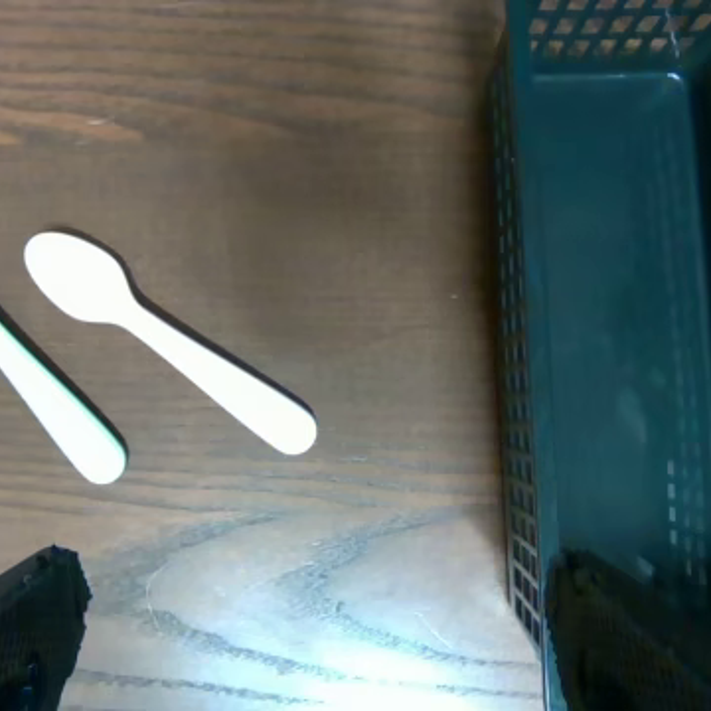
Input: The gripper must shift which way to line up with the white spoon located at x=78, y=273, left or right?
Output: left
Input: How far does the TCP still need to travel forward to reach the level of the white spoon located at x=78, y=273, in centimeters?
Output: 22.0cm
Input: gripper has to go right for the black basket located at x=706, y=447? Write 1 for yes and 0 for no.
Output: 1
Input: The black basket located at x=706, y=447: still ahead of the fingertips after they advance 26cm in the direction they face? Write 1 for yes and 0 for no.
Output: 0
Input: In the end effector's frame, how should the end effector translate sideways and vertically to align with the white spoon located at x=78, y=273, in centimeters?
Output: left by 11.0cm, down by 2.7cm
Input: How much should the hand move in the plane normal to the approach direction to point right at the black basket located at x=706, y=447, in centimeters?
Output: right by 18.7cm, down by 9.7cm
